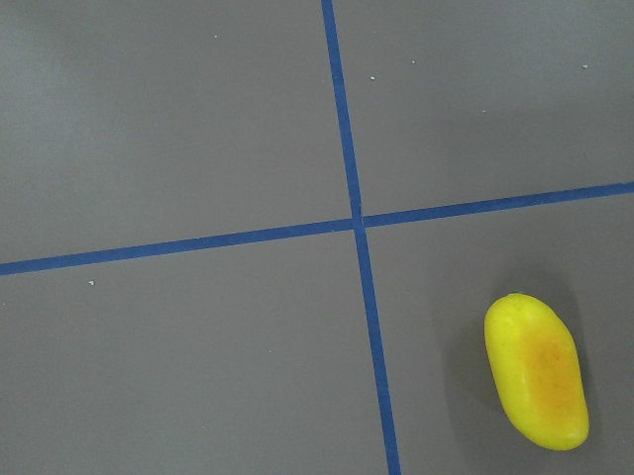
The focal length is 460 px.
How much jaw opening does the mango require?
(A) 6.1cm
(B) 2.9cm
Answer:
A
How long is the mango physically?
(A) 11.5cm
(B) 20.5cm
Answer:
A
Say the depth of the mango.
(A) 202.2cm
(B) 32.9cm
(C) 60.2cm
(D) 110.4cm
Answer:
B
